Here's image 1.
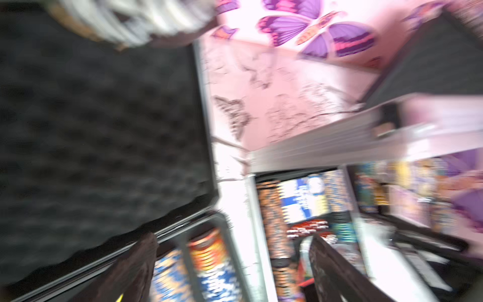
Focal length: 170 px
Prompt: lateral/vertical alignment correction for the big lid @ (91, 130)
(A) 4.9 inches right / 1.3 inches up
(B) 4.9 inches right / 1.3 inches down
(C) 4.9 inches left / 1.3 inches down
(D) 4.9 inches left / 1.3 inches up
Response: D

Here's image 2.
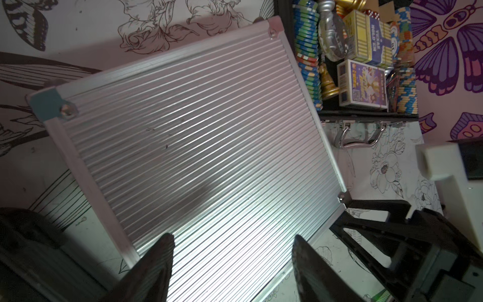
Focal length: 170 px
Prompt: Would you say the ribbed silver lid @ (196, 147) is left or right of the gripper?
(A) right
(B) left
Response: B

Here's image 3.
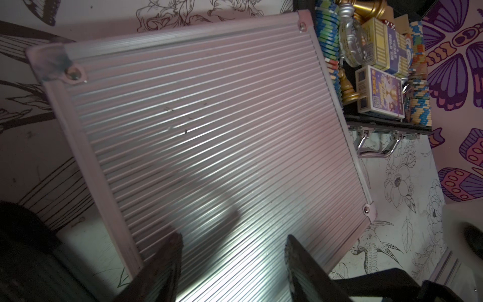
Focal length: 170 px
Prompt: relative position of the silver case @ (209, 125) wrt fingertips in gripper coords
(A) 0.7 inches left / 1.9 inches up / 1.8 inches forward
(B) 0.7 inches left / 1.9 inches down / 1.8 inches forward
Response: A

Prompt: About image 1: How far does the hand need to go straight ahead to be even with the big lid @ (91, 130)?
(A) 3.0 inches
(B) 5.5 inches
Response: A

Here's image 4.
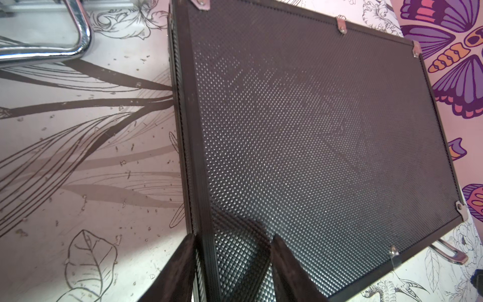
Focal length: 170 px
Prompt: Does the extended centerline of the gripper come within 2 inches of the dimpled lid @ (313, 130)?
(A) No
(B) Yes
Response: A

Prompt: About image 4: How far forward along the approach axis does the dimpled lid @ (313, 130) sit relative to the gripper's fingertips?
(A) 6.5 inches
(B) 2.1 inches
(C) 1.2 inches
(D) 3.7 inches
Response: B

